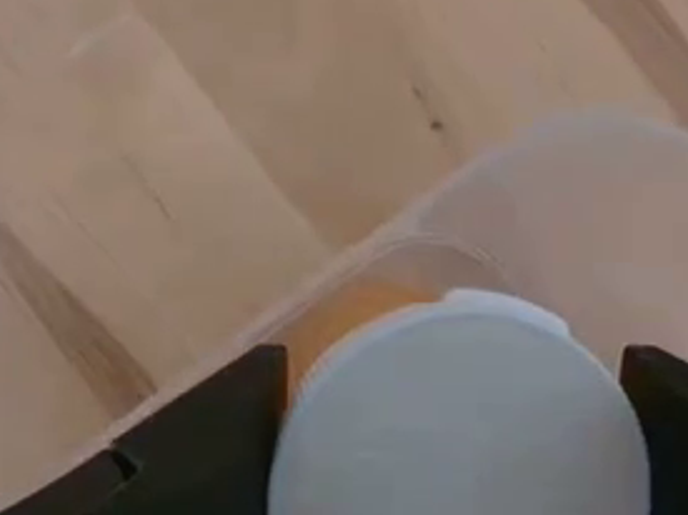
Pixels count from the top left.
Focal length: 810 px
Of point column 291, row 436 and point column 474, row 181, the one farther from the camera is point column 474, row 181.
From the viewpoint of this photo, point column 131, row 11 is 6 in away.
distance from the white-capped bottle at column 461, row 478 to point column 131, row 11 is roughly 5 in
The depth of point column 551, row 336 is 3 in.
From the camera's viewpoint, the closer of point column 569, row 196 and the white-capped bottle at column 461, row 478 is the white-capped bottle at column 461, row 478.
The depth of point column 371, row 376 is 3 in.
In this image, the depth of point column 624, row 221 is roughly 7 in.
